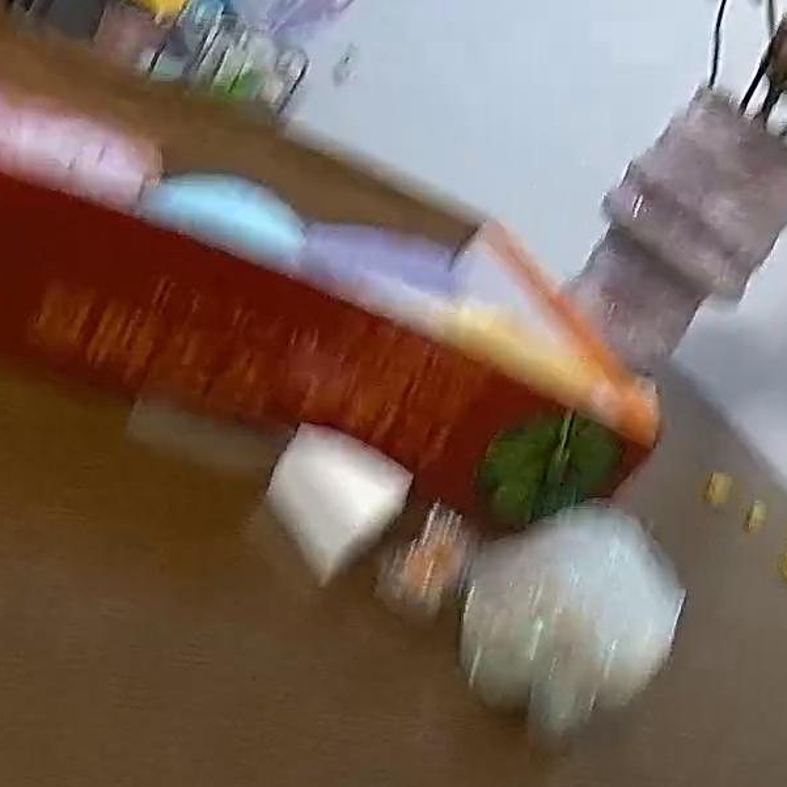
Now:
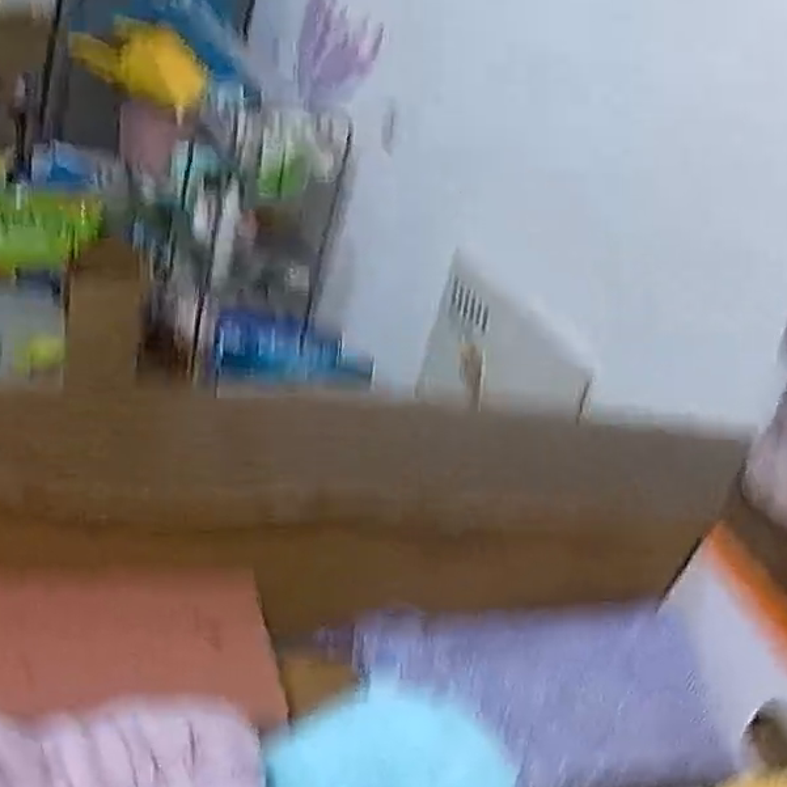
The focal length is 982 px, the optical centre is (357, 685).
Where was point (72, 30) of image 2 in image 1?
out of view
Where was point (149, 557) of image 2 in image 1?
[93, 99]
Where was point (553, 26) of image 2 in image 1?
[509, 3]
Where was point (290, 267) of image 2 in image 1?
hidden
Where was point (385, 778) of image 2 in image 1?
[216, 213]
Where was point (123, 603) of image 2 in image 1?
[68, 114]
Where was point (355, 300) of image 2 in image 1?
hidden
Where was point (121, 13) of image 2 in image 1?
out of view
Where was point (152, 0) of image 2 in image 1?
out of view
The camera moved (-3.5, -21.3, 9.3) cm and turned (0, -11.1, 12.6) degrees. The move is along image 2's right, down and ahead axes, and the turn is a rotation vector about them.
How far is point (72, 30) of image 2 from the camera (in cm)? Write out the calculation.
Match in image 1: out of view, so can't triangulate
Estimated depth ≈ 218.0 cm
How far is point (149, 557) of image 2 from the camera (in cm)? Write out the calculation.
Match in image 1: (93, 99)
Lens distortion: too large to triangulate
Estimated depth ≈ 32.9 cm
